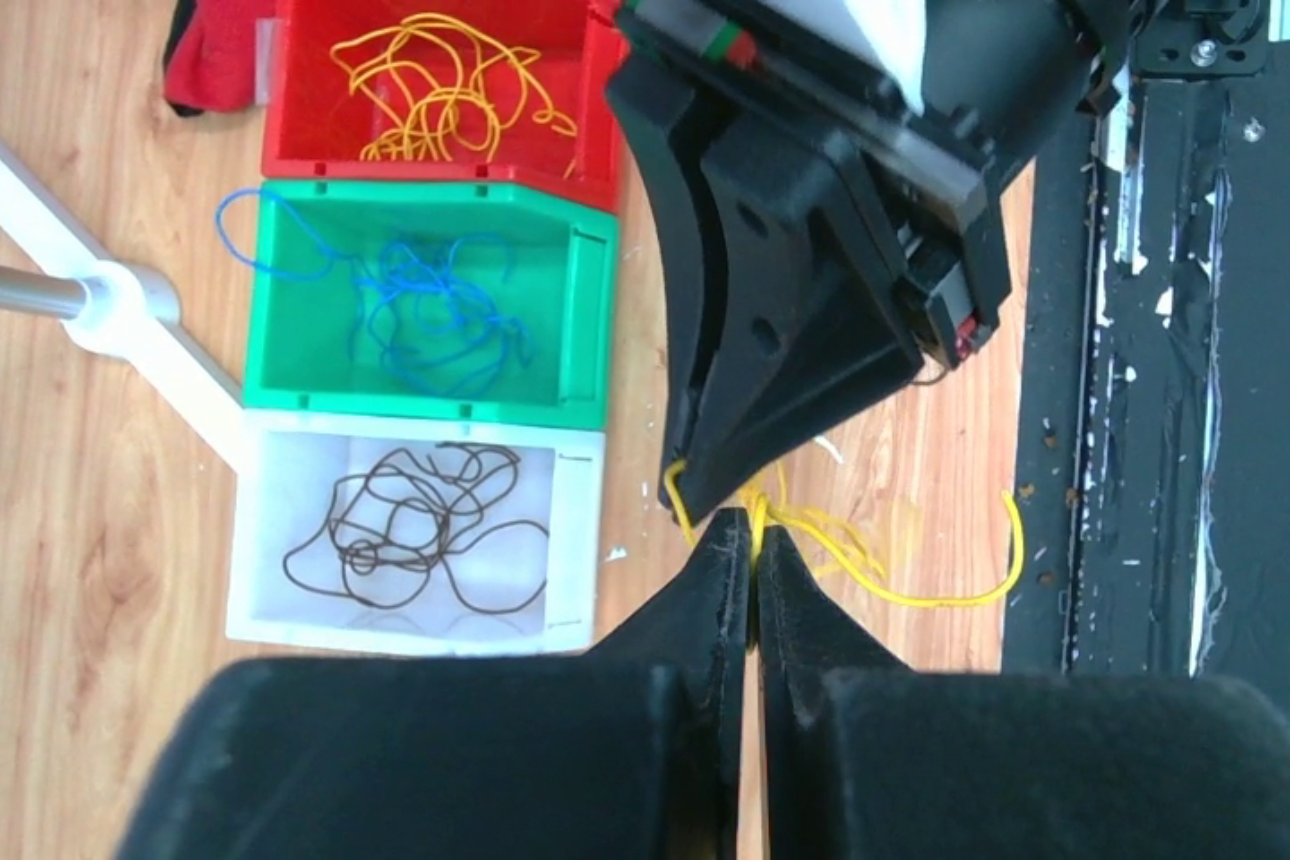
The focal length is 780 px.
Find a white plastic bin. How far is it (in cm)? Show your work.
Position in the image: (314, 448)
Edge pixels: (234, 526), (597, 548)
Apparent size = √((597 − 234)² + (548 − 526)²) = 364 px
Real size ≈ 18.8 cm
Distance = focal length × real size ÷ apparent size = 780 × 18.8 ÷ 364 = 40.3 cm
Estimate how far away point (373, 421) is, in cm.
39.3
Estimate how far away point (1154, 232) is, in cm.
43.3
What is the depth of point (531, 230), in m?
0.432
